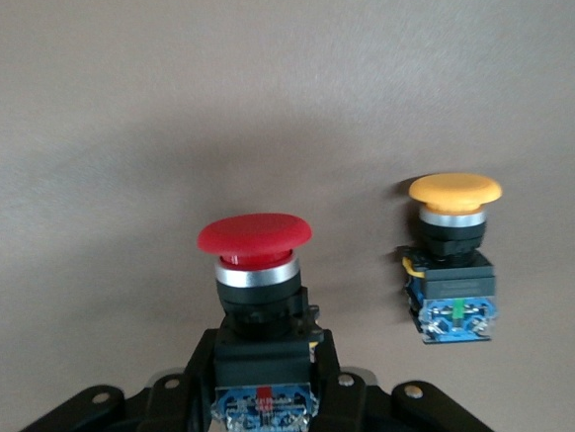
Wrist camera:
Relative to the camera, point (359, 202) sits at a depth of 19 cm.
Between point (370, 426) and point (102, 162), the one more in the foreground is point (370, 426).
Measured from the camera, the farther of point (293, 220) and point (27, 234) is point (27, 234).
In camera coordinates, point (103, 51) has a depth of 18 cm.
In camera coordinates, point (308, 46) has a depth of 18 cm.
